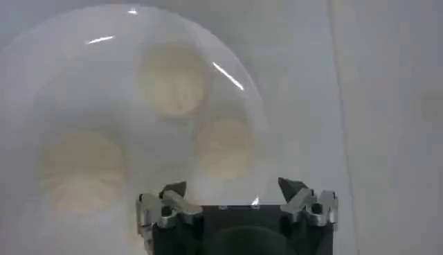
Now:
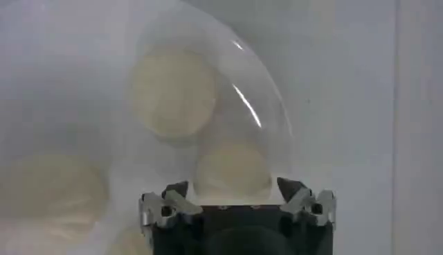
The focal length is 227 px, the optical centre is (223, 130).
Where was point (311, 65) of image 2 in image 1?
[272, 60]
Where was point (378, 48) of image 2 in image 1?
[320, 46]
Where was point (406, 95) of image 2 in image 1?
[345, 80]
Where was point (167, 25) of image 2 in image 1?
[164, 32]
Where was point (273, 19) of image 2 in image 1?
[240, 27]
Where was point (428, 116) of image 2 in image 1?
[363, 96]
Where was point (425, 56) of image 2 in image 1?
[354, 51]
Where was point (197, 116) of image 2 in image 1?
[191, 101]
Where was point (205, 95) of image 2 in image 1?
[196, 84]
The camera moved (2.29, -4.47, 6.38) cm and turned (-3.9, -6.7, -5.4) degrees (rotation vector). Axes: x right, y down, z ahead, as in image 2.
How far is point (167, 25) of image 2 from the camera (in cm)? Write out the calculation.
In image 1: (164, 32)
Lens distortion: small
Corrected for the turn = (164, 32) rotated by (3.9, 6.7, 5.4) degrees = (200, 11)
Parallax in x = 200 - 167 = 33 px
Pixels from centre = 200 - 223 = -23 px
Depth = (focal length * move right - pixels from centre * move ahead) / parallax = (227 * 2.29 - (-23) * 6.38) / 33 = (519.83 - (-146.74)) / 33 = 666.57 / 33 = 20.2 cm
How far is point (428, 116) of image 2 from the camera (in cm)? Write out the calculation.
In image 1: (363, 96)
Lens distortion: small
Corrected for the turn = (363, 96) rotated by (3.9, 6.7, 5.4) degrees = (408, 92)
Parallax in y = 92 - 116 = -24 px
Pixels from centre = 92 - 130 = -38 px
Depth = (focal length * move down - pixels from centre * move ahead) / parallax = (227 * (-4.47) - (-38) * 6.38) / (-24) = (-1014.69 - (-242.44)) / (-24) = -772.25 / (-24) = 32.2 cm
